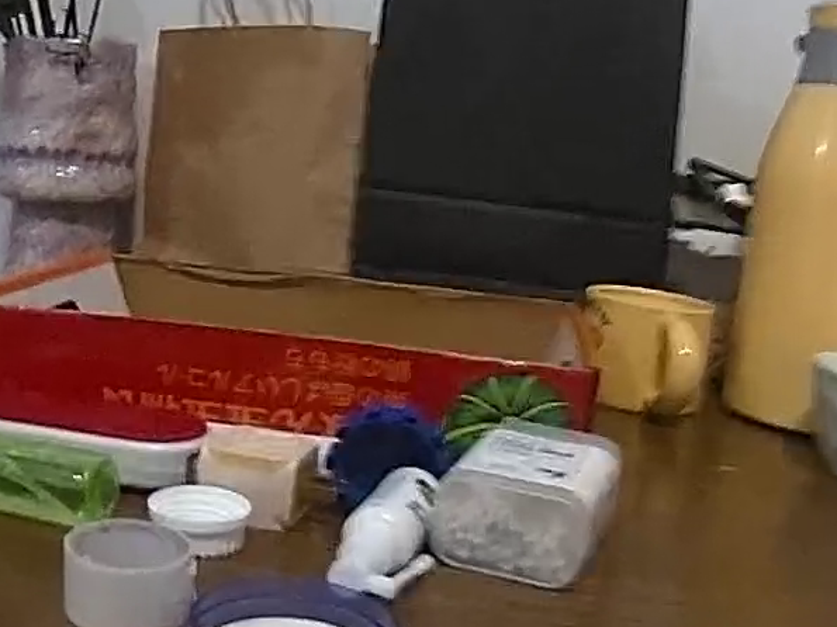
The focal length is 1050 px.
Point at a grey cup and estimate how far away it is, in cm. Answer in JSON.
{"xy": [127, 574], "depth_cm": 33.2}
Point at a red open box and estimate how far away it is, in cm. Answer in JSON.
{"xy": [272, 370], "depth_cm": 49.6}
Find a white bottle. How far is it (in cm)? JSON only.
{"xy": [391, 525], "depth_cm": 39.4}
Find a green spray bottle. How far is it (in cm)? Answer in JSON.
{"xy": [11, 475], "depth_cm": 41.9}
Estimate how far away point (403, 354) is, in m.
0.484
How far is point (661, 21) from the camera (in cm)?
75.6
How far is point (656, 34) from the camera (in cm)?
76.0
